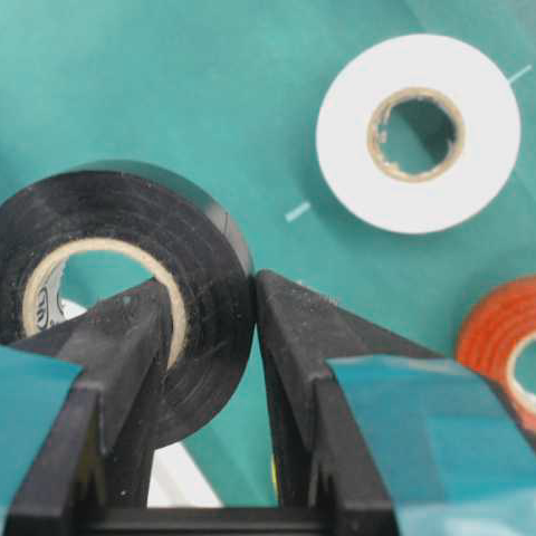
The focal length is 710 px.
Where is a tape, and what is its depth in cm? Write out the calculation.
Location: (439, 69)
Edges: (316, 134), (519, 134)
Size in pixels = 519 − 316 = 203 px
Physical size ≈ 7.7 cm
Depth = focal length × physical size / size in pixels = 710 × 7.7 / 203 = 26.9 cm
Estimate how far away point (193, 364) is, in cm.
15.7
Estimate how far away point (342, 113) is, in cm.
28.7
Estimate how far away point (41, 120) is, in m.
0.35
